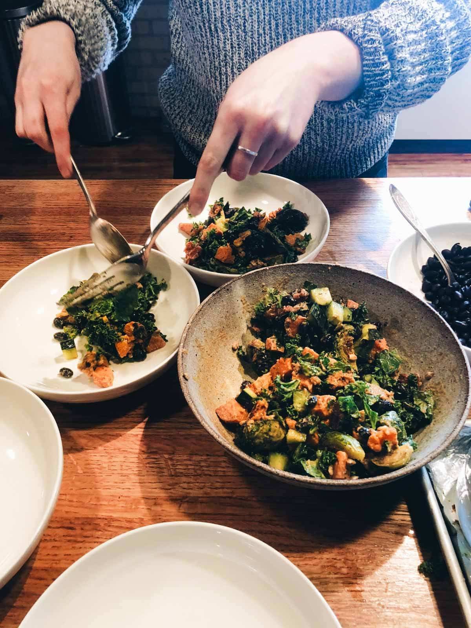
Need the closer of the serving spoon at [121, 267] and the shallow white bowl at [238, 197] to the camera. Answer in JSON.
Answer: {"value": "serving spoon"}
is the roasted brussels sprout at [261, 435] over 5 cm wide
Answer in JSON.
Answer: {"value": false}
Give an estimate of the overall length of the shallow white bowl at [238, 197]. Answer in centimetres. A rough figure will do. Answer in JSON.
Answer: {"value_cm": 22}
Distance of the second silver spoon at [103, 229] relative to the shallow white bowl at [238, 197]? Answer in centimetres. A rough figure will do. Answer in JSON.
Answer: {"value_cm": 20}
Figure out the length of the roasted brussels sprout at [261, 435]. Answer in centimetres. A rough figure will do. Answer in JSON.
Answer: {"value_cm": 4}
What depth does the camera see the roasted brussels sprout at [261, 435] at? Answer in centimetres. A rough figure will do. Answer in JSON.
Answer: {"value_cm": 44}
